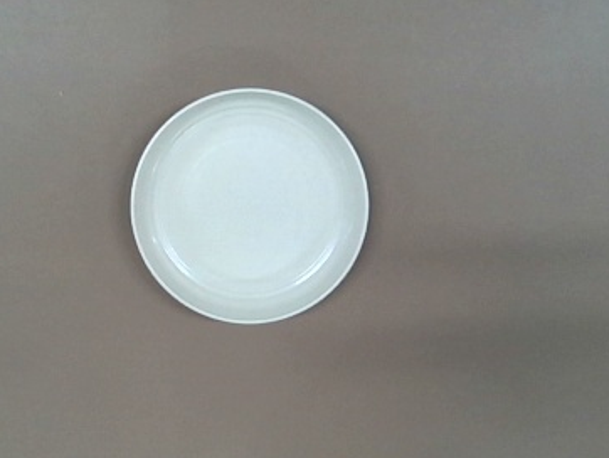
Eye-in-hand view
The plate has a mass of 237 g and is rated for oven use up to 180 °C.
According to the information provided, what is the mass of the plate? The mass of the plate is 237 g.
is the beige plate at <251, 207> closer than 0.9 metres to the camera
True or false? True.
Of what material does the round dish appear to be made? Glazed ceramic, seemingly
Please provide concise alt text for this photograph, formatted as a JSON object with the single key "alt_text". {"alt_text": "A round, pale plate resting on a plain brownish-grey surface, seen from above."}
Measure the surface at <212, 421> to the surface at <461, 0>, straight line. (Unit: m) Approx. 0.426 metres.
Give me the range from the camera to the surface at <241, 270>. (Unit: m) Approx. 0.572 metres.
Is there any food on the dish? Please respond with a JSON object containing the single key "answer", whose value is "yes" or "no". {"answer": "no"}
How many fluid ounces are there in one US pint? There are 16 US fluid ounces in one US pint.
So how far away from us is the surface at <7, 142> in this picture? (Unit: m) Approx. 0.536 metres.
